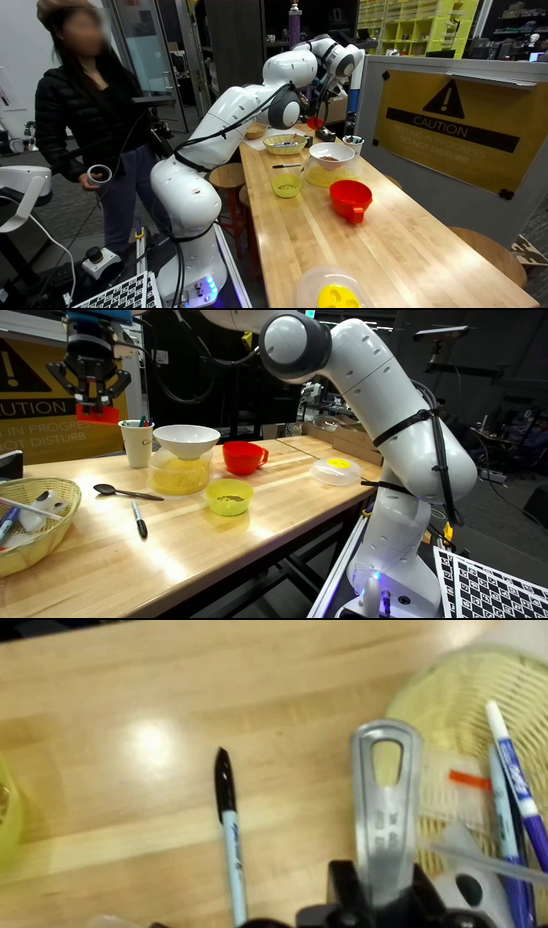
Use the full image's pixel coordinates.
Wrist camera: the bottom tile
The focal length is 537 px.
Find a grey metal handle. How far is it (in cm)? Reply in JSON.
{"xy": [387, 816], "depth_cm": 14.9}
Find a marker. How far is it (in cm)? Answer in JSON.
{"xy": [231, 839], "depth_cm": 37.5}
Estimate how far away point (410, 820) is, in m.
0.149
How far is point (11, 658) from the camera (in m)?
0.419
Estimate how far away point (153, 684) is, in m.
0.417
